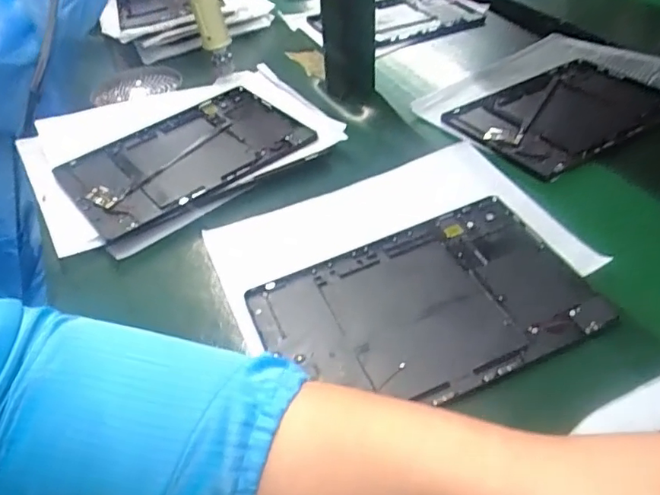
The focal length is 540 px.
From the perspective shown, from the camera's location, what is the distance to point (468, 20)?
2.734 ft

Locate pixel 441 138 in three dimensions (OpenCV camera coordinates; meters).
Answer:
(0.119, -0.116, 0.580)

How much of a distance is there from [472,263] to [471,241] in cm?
2.5

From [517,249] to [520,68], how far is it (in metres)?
0.358

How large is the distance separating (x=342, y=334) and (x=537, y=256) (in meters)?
0.171

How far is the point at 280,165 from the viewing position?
54.7 cm

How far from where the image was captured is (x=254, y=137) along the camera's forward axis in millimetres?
570

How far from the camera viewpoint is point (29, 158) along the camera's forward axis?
22.69 inches

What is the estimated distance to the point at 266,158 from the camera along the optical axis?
1.796 ft

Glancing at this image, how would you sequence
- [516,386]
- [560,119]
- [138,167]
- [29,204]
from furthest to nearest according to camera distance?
1. [29,204]
2. [560,119]
3. [138,167]
4. [516,386]

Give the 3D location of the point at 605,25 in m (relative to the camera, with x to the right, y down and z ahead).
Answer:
(0.499, -0.401, 0.987)

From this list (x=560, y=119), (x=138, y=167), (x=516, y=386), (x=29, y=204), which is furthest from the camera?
(x=29, y=204)

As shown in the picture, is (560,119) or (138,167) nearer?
(138,167)

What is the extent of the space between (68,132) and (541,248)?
516 mm

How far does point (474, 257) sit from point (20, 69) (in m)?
0.528

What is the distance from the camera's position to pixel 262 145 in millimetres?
562

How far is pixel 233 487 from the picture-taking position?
0.854 ft

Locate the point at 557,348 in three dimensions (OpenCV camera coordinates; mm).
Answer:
(157, 69, 369)

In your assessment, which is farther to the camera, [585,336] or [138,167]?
[138,167]

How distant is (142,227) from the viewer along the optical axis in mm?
485

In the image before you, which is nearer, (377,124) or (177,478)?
(177,478)

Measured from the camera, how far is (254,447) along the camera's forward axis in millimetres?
265

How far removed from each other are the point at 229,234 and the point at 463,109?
318 mm
